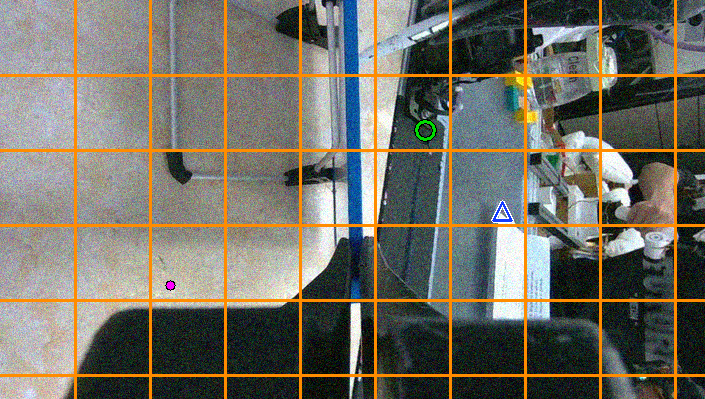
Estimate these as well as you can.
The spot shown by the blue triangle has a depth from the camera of 722 millimetres.
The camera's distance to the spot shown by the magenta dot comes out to 258 millimetres.
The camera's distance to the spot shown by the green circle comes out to 522 millimetres.
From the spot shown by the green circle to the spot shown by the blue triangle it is 305 millimetres.
